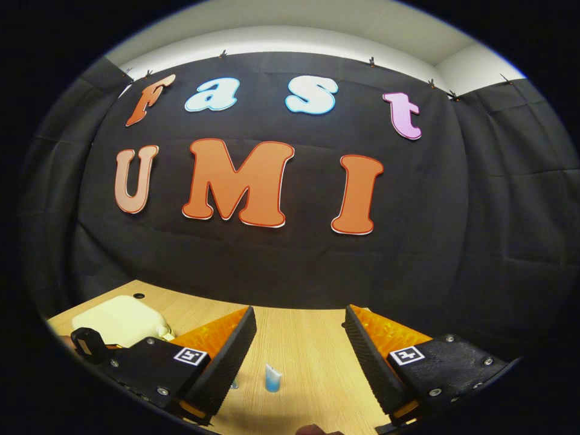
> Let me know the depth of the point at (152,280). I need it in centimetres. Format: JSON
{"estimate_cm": 58.5}
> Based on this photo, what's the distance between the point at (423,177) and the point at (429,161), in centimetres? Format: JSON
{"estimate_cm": 8.4}
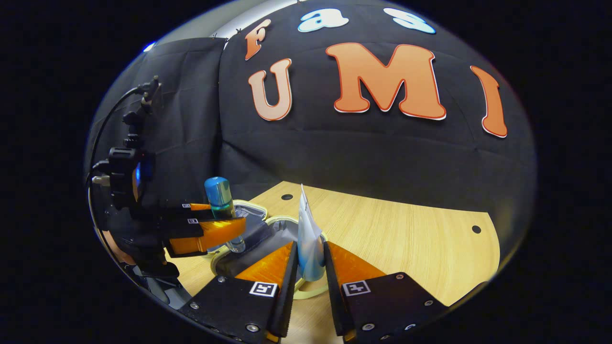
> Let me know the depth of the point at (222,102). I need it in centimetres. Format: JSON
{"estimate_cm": 75.8}
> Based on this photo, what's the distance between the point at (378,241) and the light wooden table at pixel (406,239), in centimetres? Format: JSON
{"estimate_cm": 9.6}
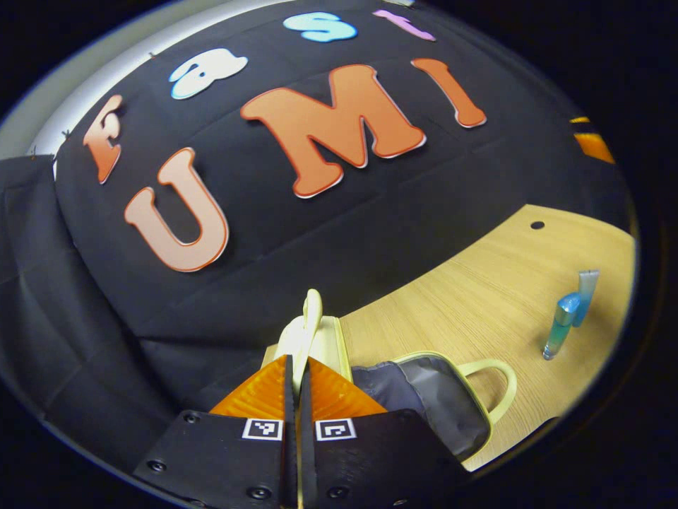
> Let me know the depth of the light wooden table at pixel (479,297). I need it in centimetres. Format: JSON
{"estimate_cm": 47.9}
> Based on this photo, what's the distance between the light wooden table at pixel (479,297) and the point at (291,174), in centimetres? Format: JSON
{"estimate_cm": 57.1}
